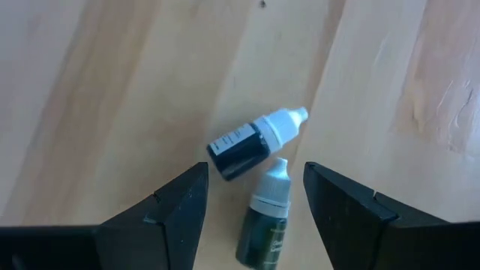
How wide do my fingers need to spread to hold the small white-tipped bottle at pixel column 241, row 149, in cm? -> 1.5
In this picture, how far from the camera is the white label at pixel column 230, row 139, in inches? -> 4.0
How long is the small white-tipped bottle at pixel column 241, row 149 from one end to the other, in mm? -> 48
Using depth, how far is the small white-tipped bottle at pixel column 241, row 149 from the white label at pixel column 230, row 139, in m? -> 0.006
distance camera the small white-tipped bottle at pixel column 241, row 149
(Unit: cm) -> 10.0
